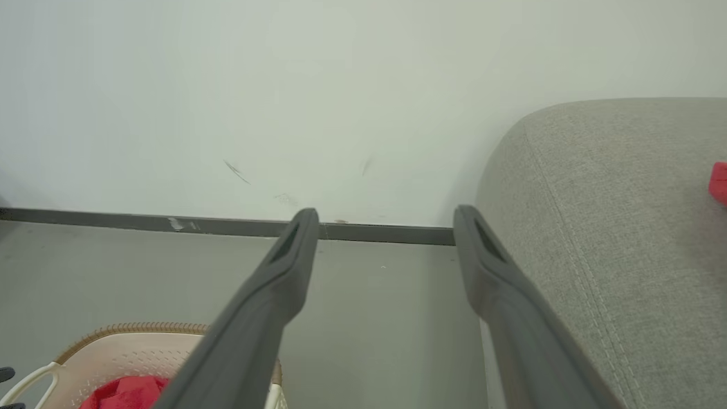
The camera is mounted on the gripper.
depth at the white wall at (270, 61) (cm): 49.5
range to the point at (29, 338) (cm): 60.1
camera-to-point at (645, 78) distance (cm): 41.1
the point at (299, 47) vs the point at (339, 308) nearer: point at (299, 47)
